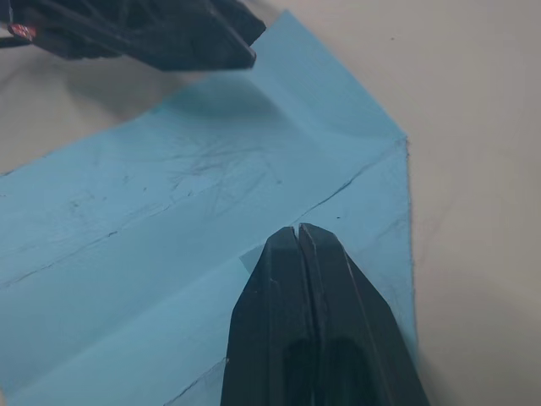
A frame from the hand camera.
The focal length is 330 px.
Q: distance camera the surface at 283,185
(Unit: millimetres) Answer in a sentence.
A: I'd say 119mm.
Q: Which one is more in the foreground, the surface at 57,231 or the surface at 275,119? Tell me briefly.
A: the surface at 57,231
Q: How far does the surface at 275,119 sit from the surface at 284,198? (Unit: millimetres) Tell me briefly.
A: 36mm or so.
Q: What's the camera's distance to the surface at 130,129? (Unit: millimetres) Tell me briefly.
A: Looks like 136mm.
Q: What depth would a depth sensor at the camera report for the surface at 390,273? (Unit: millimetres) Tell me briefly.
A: Approximately 97mm.
